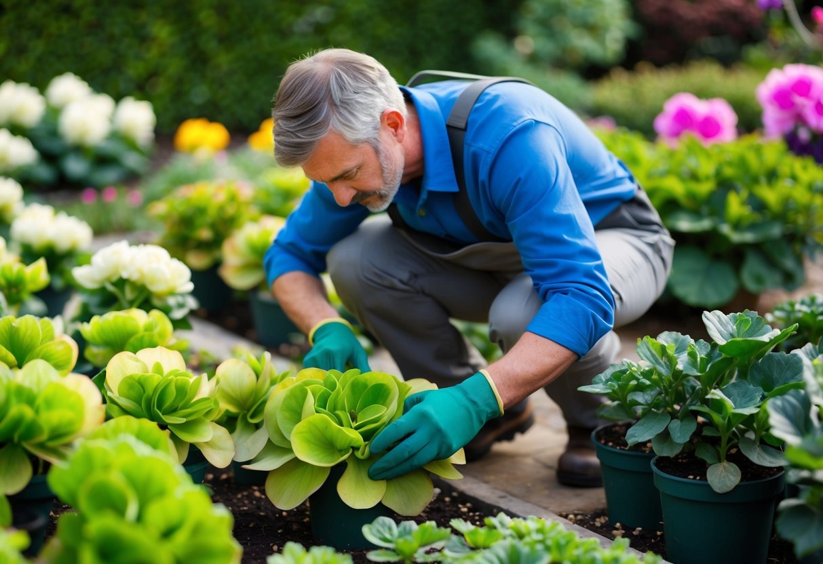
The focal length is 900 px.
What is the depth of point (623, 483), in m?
2.115
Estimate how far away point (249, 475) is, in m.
2.363
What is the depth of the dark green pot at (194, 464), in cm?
204.1
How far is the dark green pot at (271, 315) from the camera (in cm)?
372.7
